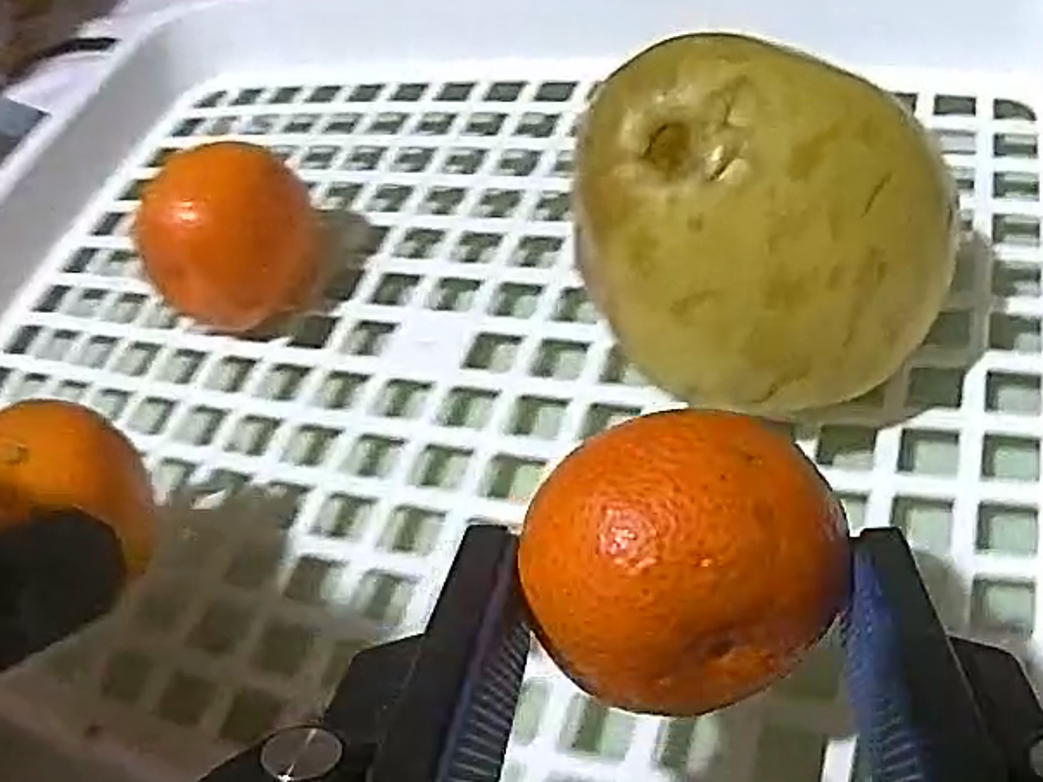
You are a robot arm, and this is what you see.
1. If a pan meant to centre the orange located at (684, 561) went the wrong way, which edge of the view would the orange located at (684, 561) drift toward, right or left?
right
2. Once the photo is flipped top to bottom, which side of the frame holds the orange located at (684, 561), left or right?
right
